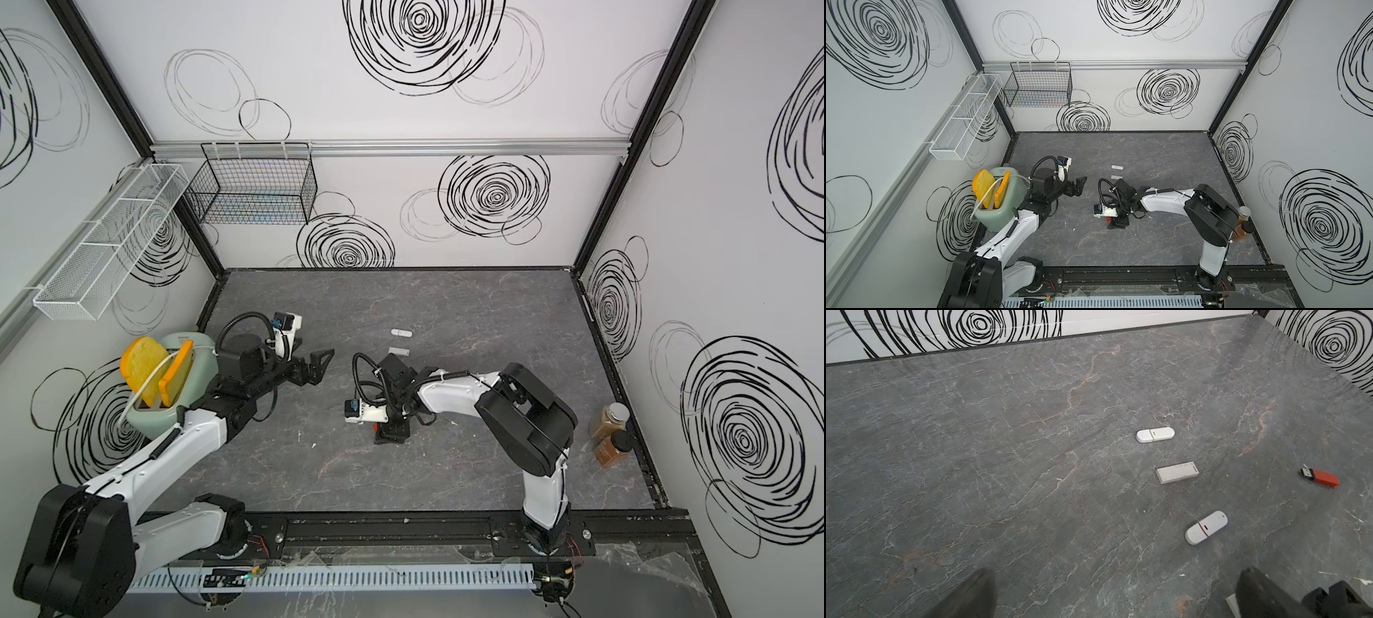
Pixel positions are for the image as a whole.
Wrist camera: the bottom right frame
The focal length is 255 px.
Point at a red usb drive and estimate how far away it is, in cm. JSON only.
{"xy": [1318, 476], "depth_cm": 37.5}
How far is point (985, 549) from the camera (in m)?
0.247
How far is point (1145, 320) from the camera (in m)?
0.603
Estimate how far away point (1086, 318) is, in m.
0.530
